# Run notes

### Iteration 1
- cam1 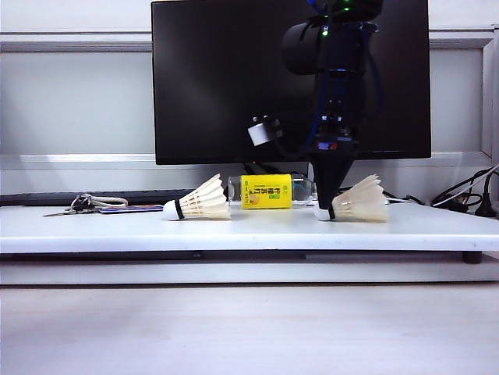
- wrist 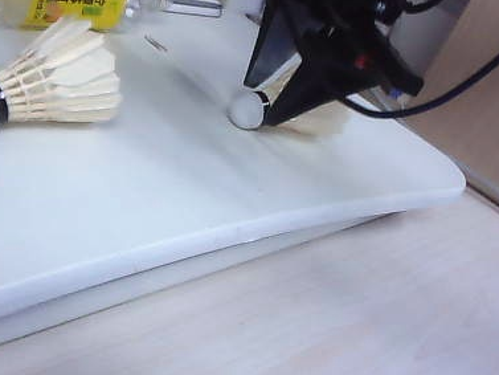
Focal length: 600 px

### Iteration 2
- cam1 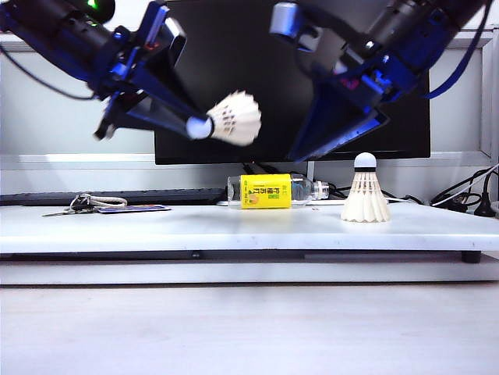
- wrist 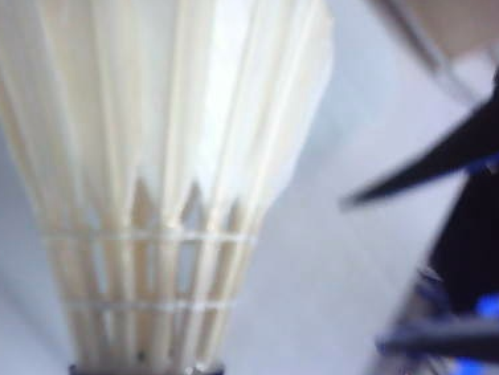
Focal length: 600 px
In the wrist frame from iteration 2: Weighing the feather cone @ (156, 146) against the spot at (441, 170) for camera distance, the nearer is the feather cone @ (156, 146).
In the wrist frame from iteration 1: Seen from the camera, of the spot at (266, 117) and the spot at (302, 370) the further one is the spot at (266, 117).
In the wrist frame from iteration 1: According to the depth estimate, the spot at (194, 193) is 34.8 centimeters from the camera.
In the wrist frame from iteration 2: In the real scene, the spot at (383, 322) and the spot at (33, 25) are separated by 38.7 centimeters, point to point.
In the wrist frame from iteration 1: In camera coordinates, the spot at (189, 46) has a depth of 54.6 centimeters.
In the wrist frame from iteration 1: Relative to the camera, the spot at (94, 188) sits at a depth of 31.1 centimeters.
